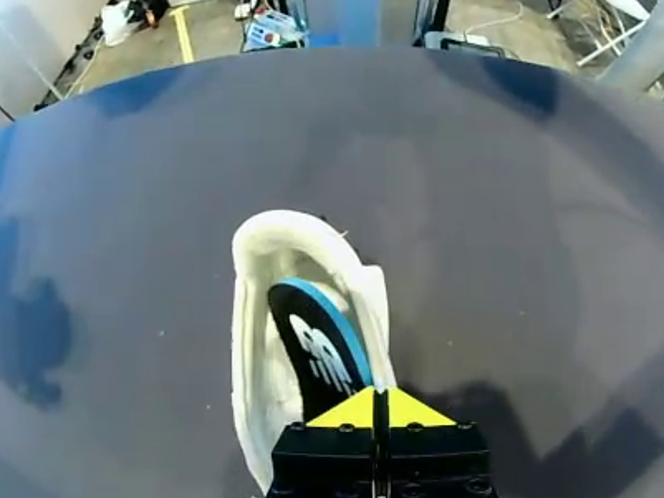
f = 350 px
**Question:** Is the distance from the camera to the spot at (x=115, y=406) smaller than the distance from the camera to the spot at (x=318, y=242)? Yes or no?
**Answer:** no

**Question:** Depth to the dark insole at (x=320, y=346), please.
**Answer:** 14.8 cm

**Question:** distance from camera to the shoe at (x=277, y=298)?
**Answer:** 15.7 cm

**Question:** What's the as-the-crow-flies distance from the shoe at (x=277, y=298) to the dark insole at (x=320, y=346)?
**Answer:** 2.9 cm

**Question:** distance camera the spot at (x=242, y=184)
**Answer:** 29.0 cm

